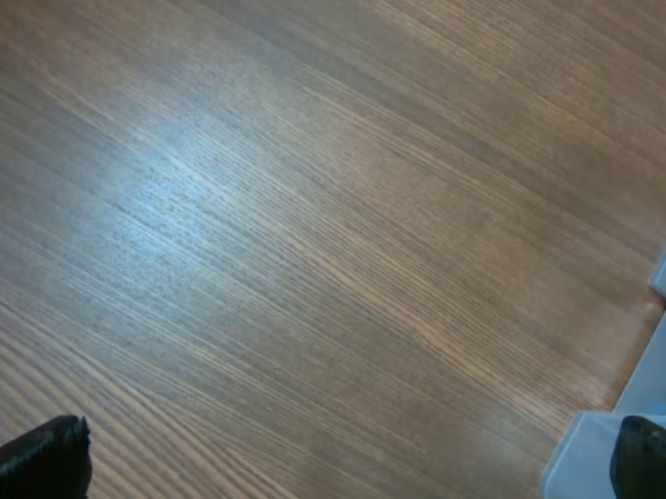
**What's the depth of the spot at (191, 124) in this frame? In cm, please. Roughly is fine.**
37 cm

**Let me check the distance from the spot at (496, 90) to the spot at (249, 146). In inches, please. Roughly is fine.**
7 in

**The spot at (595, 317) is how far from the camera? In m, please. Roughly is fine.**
0.37 m

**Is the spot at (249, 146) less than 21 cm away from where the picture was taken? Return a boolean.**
false

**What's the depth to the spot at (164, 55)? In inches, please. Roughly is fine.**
15 in

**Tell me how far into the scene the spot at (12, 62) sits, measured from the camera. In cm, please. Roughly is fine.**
36 cm

